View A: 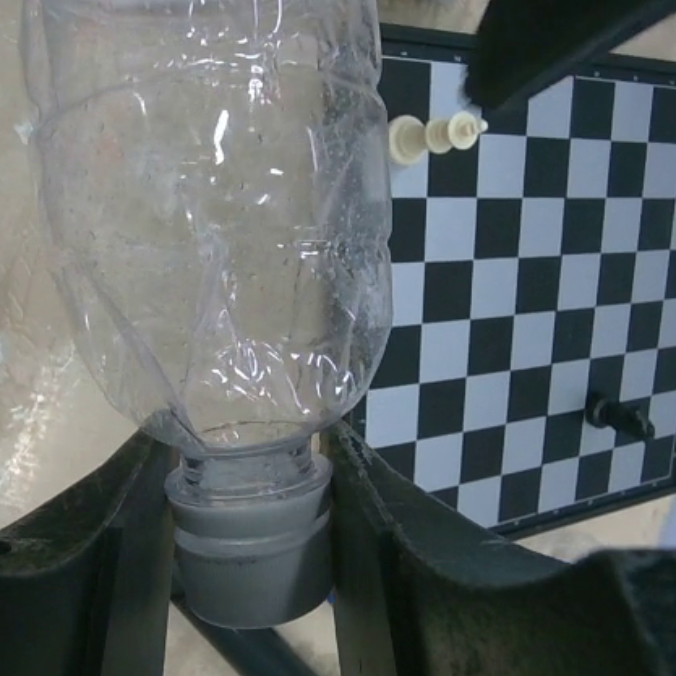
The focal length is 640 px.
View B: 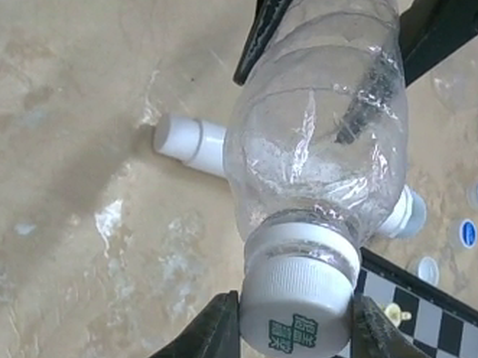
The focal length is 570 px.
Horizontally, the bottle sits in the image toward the right.
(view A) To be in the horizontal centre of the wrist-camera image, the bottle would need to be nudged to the right.
